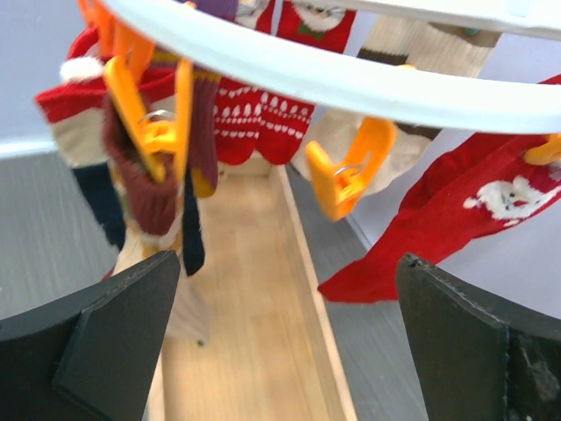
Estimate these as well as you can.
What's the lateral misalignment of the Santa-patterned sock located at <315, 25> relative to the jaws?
For the Santa-patterned sock located at <315, 25>: 3.0cm right.
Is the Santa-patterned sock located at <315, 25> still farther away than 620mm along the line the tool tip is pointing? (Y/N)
N
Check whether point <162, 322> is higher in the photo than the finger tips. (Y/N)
N.
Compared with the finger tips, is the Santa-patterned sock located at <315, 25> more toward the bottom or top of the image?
The Santa-patterned sock located at <315, 25> is closer to the top edge than the finger tips.
